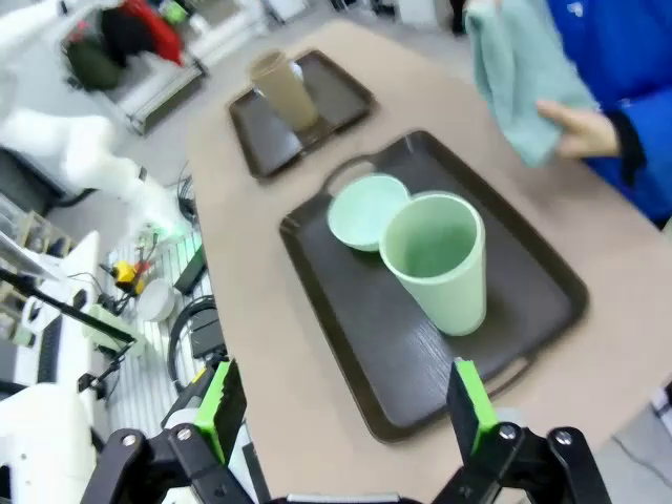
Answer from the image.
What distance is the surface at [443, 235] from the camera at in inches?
About 14.4 inches
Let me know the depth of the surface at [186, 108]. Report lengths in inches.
About 134.2 inches
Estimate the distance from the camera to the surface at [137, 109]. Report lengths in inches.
About 144.4 inches
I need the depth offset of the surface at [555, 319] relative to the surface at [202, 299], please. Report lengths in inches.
About -18.0 inches
